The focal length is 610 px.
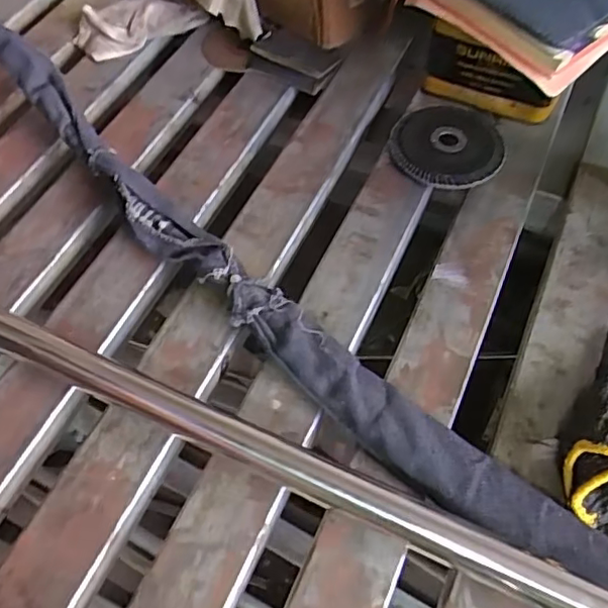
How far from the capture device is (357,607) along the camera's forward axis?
1.049 feet

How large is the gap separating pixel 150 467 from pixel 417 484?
0.156 meters

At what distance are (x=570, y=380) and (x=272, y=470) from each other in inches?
7.67

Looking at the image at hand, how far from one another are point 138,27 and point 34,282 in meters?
0.281

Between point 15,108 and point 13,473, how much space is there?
1.090ft

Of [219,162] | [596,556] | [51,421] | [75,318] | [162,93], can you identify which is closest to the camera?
[596,556]

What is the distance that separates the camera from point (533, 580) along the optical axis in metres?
0.296

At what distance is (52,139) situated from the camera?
1.681 ft

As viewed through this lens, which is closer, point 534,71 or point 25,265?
point 534,71

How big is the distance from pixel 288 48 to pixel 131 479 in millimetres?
377

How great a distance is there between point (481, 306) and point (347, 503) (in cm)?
16.8

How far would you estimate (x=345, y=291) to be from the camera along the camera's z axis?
1.391 ft

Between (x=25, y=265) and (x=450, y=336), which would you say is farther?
(x=25, y=265)

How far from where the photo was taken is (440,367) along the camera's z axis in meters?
0.393

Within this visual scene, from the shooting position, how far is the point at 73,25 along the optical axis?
0.594 m

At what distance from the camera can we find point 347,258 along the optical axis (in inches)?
17.30

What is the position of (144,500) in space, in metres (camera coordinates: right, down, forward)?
(-0.094, 0.117, 0.362)

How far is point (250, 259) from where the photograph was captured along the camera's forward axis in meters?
0.449

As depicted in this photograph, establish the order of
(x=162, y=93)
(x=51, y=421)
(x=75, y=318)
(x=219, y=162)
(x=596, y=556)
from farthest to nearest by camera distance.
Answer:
1. (x=162, y=93)
2. (x=219, y=162)
3. (x=75, y=318)
4. (x=51, y=421)
5. (x=596, y=556)

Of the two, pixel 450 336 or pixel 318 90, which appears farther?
pixel 318 90

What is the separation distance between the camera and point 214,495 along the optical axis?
354 mm

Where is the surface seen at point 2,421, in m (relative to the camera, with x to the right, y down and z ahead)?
(-0.188, 0.073, 0.380)

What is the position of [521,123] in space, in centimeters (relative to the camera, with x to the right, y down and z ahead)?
(17.7, -14.7, 49.7)
